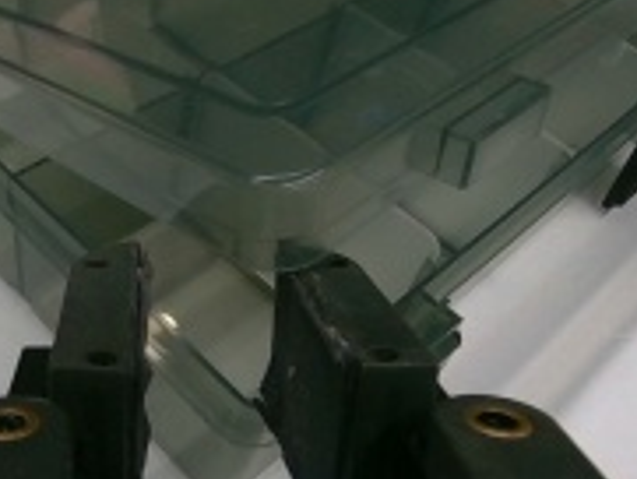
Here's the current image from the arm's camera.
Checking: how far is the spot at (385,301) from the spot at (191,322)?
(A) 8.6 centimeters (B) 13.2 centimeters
A
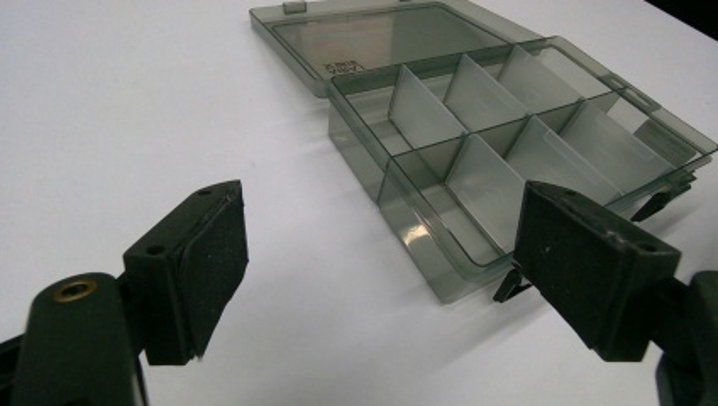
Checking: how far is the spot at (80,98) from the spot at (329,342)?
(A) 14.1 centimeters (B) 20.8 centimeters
B
